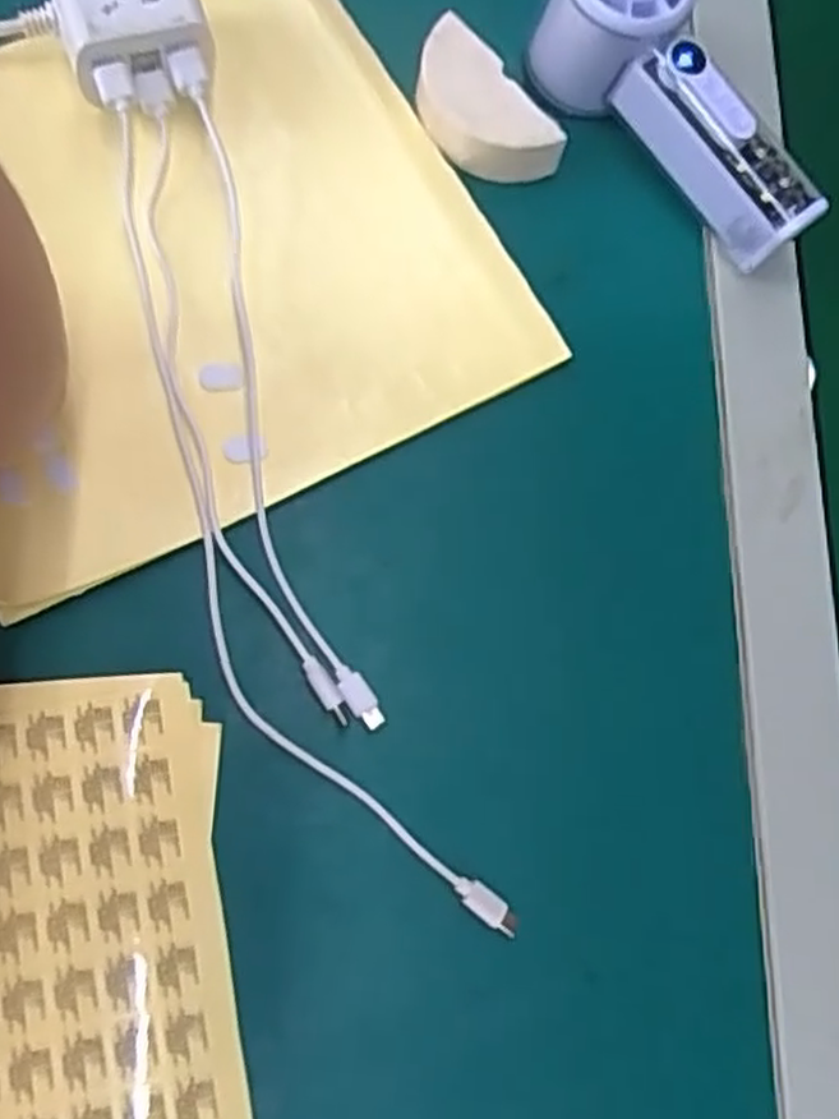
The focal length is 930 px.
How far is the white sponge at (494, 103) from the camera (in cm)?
40.9
